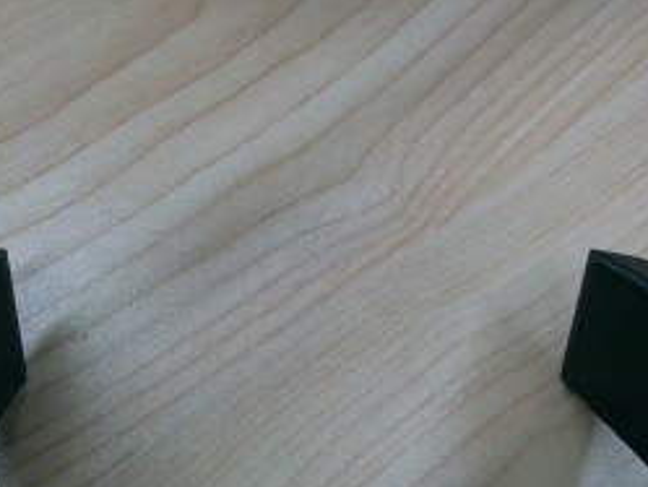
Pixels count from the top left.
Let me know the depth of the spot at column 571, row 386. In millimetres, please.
113 millimetres
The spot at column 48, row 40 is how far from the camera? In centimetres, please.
13.7 centimetres
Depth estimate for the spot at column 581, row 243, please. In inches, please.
5.2 inches
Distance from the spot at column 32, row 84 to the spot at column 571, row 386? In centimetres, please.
13.6 centimetres
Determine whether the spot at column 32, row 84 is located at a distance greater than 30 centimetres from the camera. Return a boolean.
false
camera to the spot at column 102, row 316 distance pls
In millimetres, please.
107 millimetres
